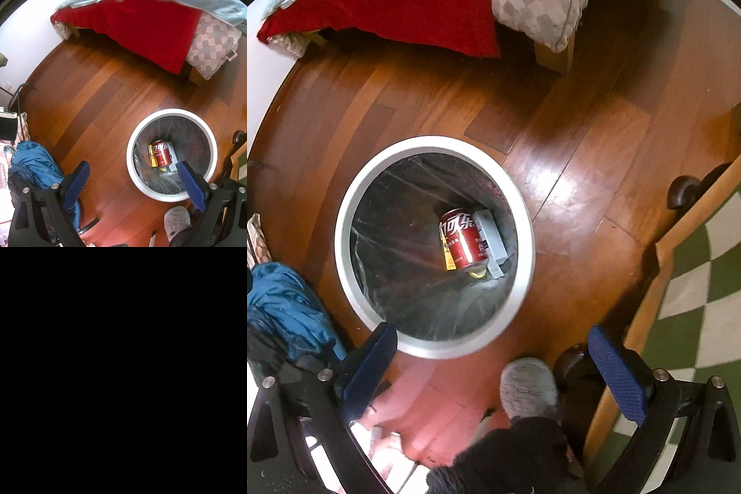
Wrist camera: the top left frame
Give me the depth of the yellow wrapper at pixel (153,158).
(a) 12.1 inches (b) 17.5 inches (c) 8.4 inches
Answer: (b) 17.5 inches
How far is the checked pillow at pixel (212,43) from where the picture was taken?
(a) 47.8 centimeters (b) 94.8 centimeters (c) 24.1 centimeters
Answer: (c) 24.1 centimeters
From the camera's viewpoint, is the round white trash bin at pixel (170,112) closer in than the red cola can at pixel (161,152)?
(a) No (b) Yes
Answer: (b) Yes
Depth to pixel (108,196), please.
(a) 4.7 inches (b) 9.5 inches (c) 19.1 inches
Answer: (c) 19.1 inches
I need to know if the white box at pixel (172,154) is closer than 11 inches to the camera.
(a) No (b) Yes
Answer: (a) No
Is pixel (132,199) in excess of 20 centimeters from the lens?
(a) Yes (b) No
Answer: (a) Yes
